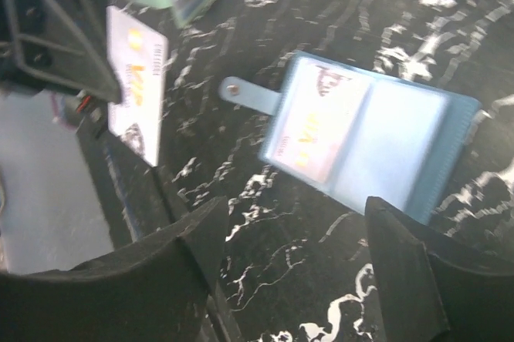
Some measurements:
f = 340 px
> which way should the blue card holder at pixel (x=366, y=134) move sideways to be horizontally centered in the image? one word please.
left
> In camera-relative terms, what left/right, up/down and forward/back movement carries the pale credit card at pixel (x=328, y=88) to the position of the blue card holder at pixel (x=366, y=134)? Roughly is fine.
right 0.03 metres, down 0.04 metres and back 0.02 metres
